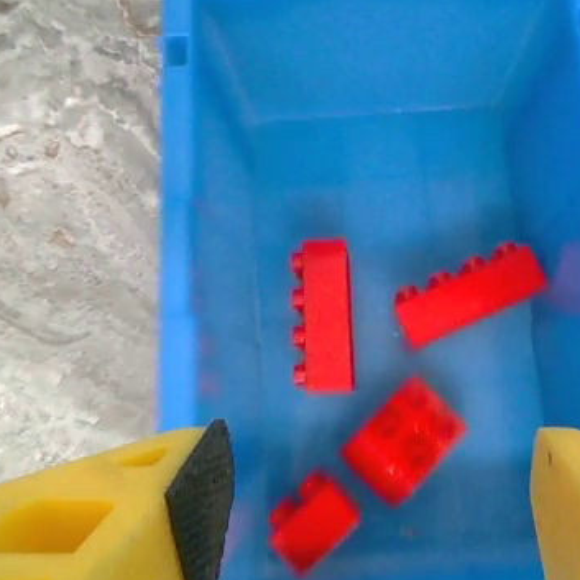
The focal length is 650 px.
(1) Along the viewing direction, how far away is the blue bin at (176, 237)? Use inches. A rough figure will do. Leave out the unit.
Solution: 8
(2) Does the blue bin at (176, 237) sit on the left-hand side of the gripper in this picture?
Solution: yes
